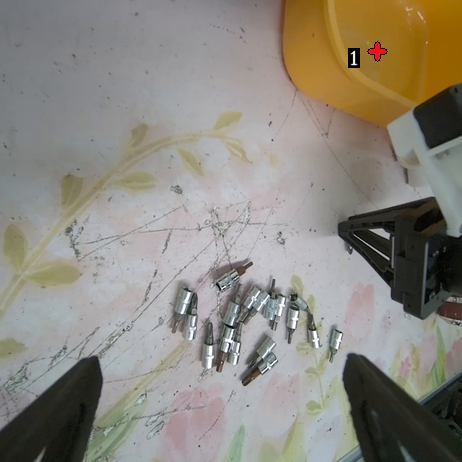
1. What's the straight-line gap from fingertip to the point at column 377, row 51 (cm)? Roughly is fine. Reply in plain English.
34 cm, roughly.
